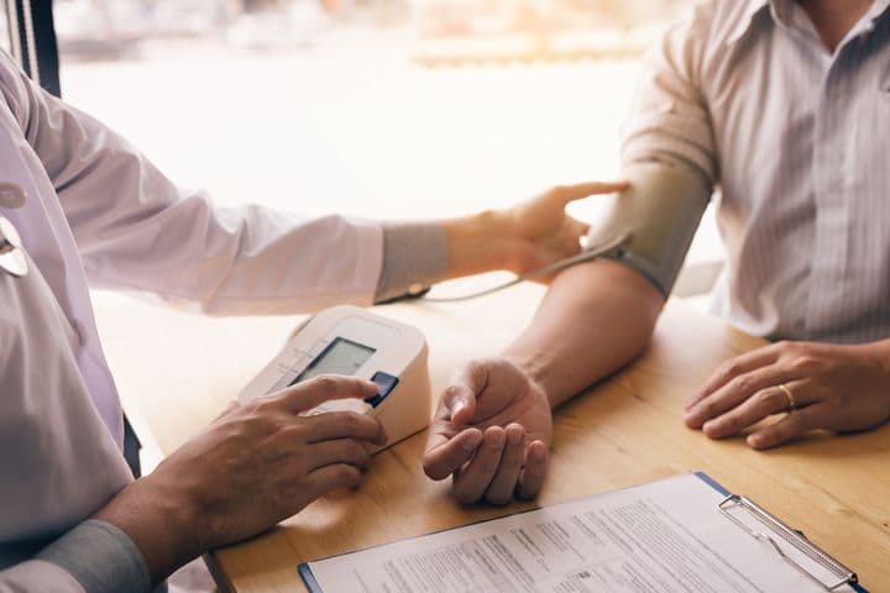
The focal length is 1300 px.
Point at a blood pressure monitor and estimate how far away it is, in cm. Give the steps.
Location: (360, 360)
Opposite edges: (283, 350), (429, 384)
Size in pixels = √((429 - 283)² + (384 - 350)²) = 150 px
Real size ≈ 12.9 cm
Distance = focal length · real size / size in pixels = 1300 · 12.9 / 150 = 111.8 cm
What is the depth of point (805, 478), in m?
1.075
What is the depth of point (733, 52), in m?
1.367
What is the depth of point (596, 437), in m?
1.136
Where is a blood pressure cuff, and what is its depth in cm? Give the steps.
Location: (654, 220)
Opposite edges: (634, 269), (675, 166)
Size in pixels = √((675 - 634)² + (269 - 166)²) = 111 px
Real size ≈ 11.6 cm
Distance = focal length · real size / size in pixels = 1300 · 11.6 / 111 = 135.9 cm
